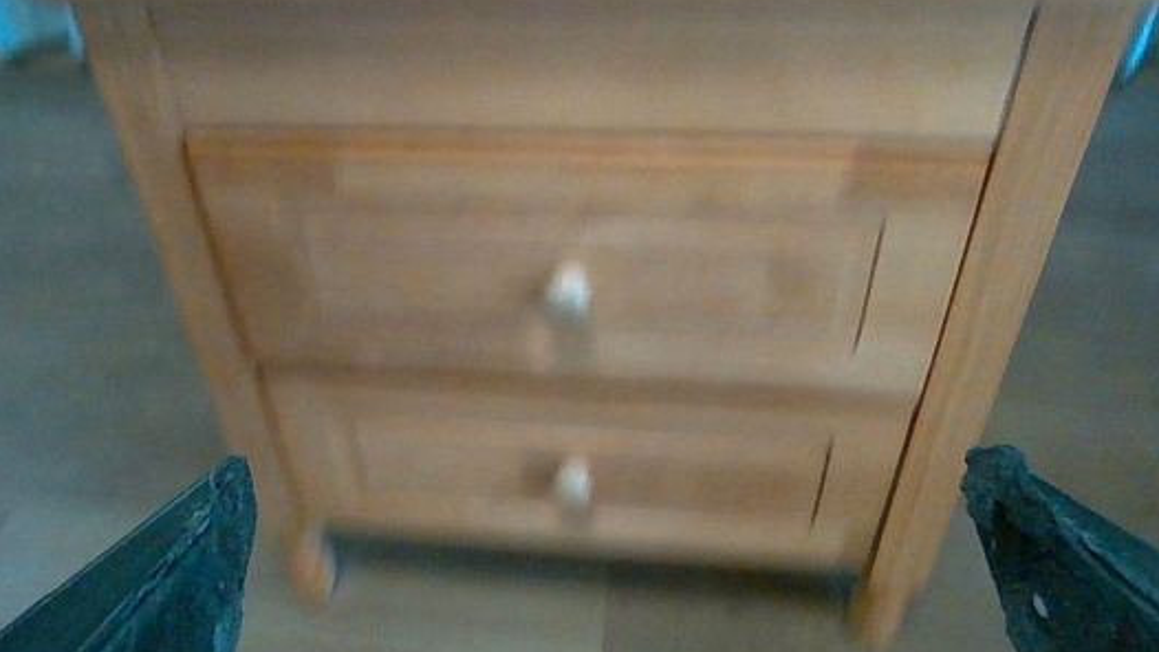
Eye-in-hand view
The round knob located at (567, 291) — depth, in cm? 44.3 centimetres, roughly.
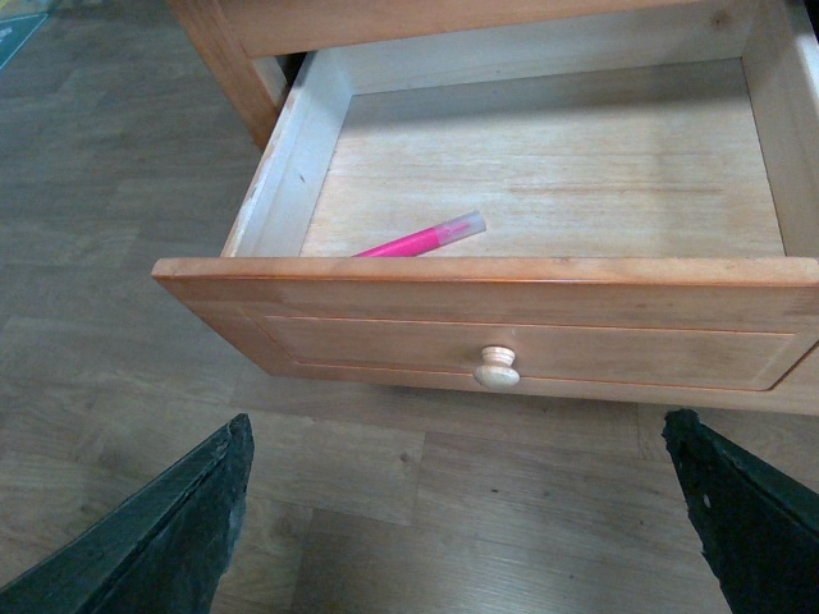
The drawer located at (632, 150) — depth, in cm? 38.0 centimetres, roughly.
